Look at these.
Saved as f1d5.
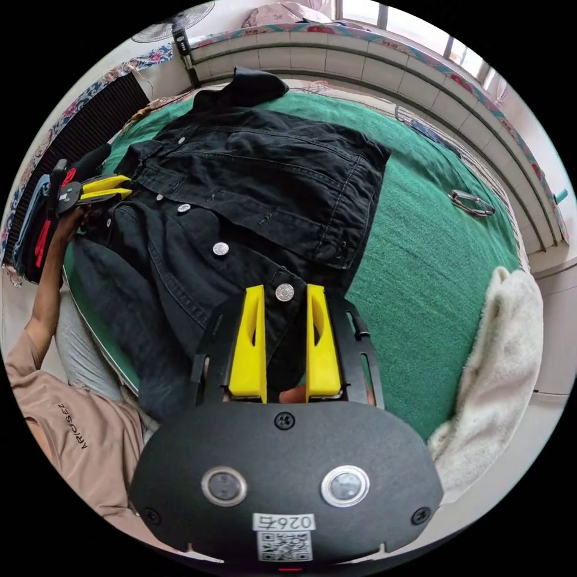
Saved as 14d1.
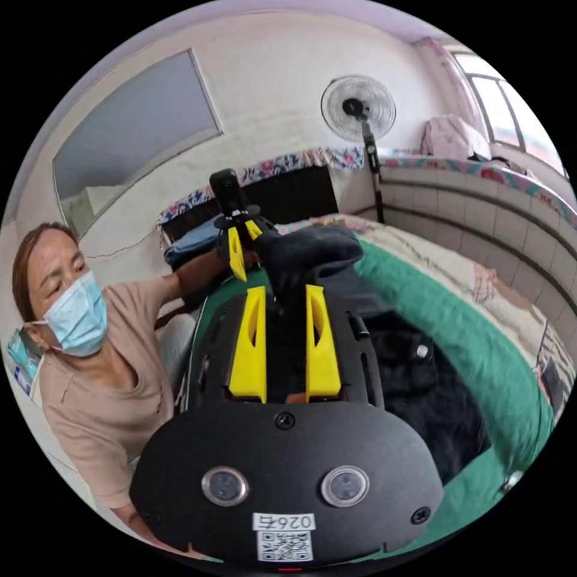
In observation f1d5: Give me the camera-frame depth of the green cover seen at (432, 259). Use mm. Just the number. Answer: 172
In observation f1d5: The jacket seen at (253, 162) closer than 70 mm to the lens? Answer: no
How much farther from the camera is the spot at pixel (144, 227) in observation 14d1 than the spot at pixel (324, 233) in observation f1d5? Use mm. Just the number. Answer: 769
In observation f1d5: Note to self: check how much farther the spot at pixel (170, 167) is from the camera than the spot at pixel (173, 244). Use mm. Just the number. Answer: 43
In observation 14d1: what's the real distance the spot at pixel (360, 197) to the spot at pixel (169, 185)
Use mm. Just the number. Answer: 1459
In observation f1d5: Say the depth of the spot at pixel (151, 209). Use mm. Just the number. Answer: 187
